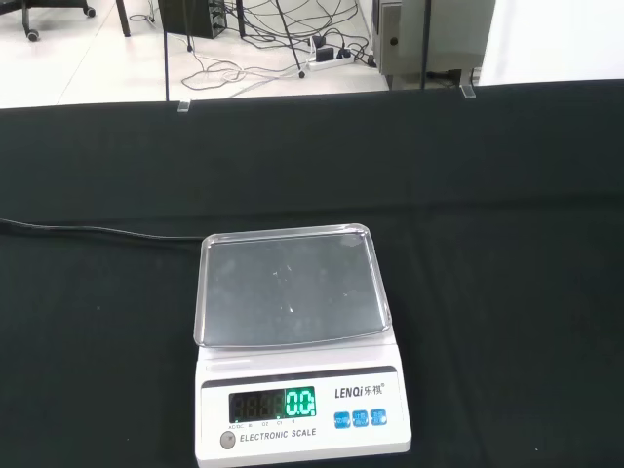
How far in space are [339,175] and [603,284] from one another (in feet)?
1.226

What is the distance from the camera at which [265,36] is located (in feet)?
9.976

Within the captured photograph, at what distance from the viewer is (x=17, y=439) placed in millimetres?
551

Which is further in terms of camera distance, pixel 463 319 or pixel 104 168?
pixel 104 168

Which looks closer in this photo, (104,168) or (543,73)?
(104,168)

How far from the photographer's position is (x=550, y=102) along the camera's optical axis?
103.7cm

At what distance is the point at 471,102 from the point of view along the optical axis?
1036 mm

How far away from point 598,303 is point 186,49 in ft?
8.604

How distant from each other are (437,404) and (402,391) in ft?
0.190

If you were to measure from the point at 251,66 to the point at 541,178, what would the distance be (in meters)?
2.136

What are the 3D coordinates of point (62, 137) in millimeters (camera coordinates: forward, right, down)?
(950, -398, -154)

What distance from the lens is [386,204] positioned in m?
0.815

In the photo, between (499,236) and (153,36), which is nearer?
(499,236)

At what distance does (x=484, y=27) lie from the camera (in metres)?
2.186

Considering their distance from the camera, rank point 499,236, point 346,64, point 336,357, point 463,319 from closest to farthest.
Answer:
point 336,357 < point 463,319 < point 499,236 < point 346,64

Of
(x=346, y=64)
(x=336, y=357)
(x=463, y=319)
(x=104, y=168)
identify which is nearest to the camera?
(x=336, y=357)

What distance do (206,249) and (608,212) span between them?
53.6cm

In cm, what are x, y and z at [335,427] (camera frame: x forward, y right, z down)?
(51.9, 1.8, 16.8)

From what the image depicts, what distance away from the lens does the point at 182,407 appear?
0.575m

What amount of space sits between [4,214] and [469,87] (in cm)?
78.3

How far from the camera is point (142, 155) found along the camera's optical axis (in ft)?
2.991

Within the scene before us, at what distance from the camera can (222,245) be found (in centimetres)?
64.7

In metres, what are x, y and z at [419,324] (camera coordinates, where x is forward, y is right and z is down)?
(0.650, 0.114, 0.098)
